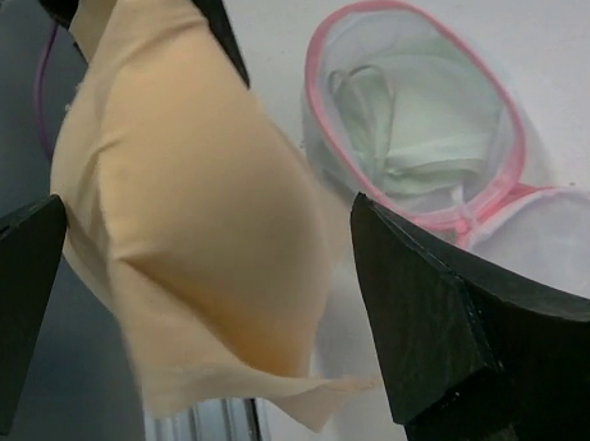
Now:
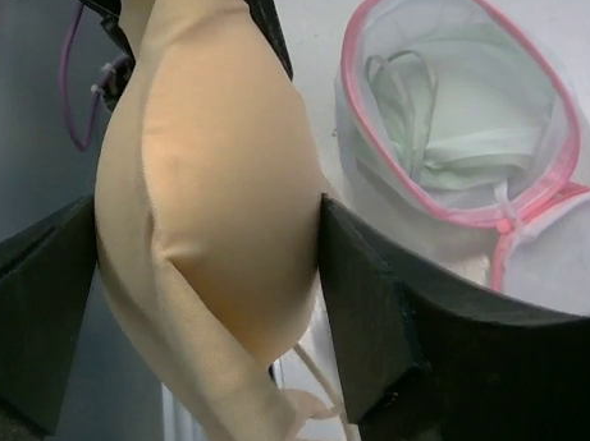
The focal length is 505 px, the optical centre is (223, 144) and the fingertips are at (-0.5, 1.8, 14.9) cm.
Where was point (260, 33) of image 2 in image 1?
[218, 45]
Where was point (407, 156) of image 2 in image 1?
[370, 164]
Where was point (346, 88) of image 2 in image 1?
[310, 102]
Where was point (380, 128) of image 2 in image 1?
[344, 138]
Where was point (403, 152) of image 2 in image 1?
[367, 161]
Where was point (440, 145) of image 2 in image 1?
[400, 152]
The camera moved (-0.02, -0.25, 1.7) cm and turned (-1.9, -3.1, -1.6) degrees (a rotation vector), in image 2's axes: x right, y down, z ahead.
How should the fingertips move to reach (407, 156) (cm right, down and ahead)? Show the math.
Match in image 1: (370, 164)
Lens distortion: small
Corrected for the turn = (370, 164) rotated by (1.9, 3.1, 1.6) degrees = (400, 152)
Disparity in x = 400 - 407 = -7 px, too small to triangulate
Depth by eye ≈ 37.2 cm
Right of the camera = (x - centre x) * depth / focal length = (407 - 223) * 37.2 / 505 = 13.6 cm
Down from the camera = (y - centre y) * depth / focal length = (156 - 144) * 37.2 / 505 = 0.9 cm
Offset = (right, down, depth) - fingertips = (13.6, 0.9, 37.2) - (-0.5, 1.8, 14.9) = (14.1, -0.9, 22.3) cm
Between the fingers? no
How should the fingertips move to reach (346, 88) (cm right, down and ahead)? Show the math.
Match in image 1: (310, 102)
Lens distortion: small
Corrected for the turn = (310, 102) rotated by (1.9, 3.1, 1.6) degrees = (340, 87)
Disparity in x = 340 - 346 = -6 px, too small to triangulate
Depth by eye ≈ 35.5 cm
Right of the camera = (x - centre x) * depth / focal length = (346 - 223) * 35.5 / 505 = 8.6 cm
Down from the camera = (y - centre y) * depth / focal length = (88 - 144) * 35.5 / 505 = -3.9 cm
Offset = (right, down, depth) - fingertips = (8.6, -3.9, 35.5) - (-0.5, 1.8, 14.9) = (9.1, -5.7, 20.6) cm
Between the fingers? no
